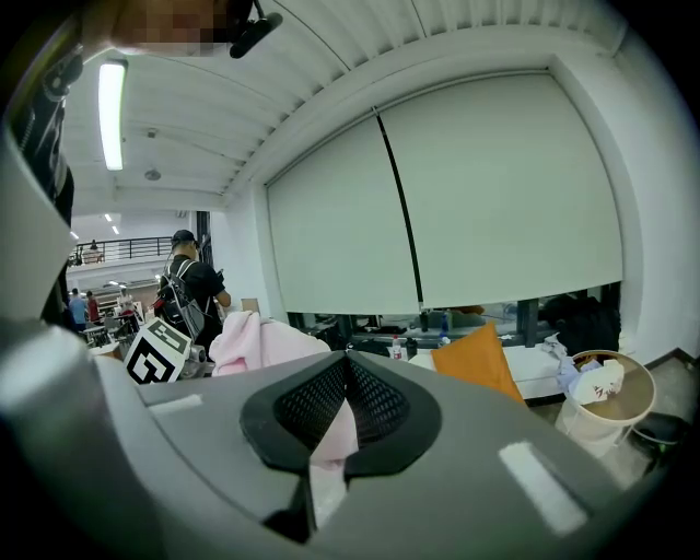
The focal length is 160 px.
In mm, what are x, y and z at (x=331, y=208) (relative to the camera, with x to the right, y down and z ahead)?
(-166, -678, 1537)

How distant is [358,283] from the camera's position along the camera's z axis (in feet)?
4.892

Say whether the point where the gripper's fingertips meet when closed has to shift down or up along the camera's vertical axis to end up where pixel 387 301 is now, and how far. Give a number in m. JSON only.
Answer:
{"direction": "down", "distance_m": 0.139}

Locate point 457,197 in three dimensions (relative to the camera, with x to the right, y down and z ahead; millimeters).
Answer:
(750, -559, 965)

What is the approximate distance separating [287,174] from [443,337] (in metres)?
2.411

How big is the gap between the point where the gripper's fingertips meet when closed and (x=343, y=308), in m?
1.534

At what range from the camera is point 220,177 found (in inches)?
77.50

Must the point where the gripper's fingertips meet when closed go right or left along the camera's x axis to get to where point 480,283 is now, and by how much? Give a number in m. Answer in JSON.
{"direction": "right", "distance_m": 0.901}

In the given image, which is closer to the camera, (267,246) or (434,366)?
(434,366)

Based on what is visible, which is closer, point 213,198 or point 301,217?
point 301,217

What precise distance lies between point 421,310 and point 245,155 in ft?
9.115

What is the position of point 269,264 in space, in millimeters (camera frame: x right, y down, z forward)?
(-1059, -188, 2090)

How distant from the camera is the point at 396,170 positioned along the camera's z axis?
1.157 m

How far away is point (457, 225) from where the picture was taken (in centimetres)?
99.7

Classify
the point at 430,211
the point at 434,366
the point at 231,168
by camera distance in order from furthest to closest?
the point at 231,168 → the point at 430,211 → the point at 434,366

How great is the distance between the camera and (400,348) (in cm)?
124.6

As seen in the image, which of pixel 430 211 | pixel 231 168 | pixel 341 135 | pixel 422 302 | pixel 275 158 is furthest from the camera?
pixel 231 168

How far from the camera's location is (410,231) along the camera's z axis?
1182 millimetres

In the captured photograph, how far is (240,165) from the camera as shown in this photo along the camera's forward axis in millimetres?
1895

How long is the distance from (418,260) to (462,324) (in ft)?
3.302

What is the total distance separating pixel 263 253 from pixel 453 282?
2.134 meters

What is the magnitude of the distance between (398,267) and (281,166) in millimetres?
1906

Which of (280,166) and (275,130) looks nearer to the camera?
(275,130)

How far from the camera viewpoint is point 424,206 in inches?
43.15

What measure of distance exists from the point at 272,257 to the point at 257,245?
259mm

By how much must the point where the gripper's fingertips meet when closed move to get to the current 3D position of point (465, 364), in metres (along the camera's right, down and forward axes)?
(0.590, 0.382, 0.574)

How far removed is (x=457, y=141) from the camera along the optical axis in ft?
2.869
